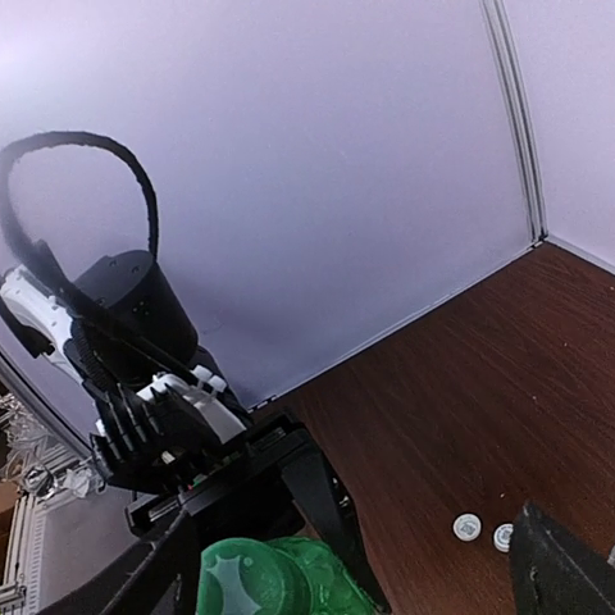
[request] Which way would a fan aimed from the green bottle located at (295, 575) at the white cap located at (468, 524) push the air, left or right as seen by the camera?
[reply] right
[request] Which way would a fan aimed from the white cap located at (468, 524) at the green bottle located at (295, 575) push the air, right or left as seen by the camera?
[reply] left
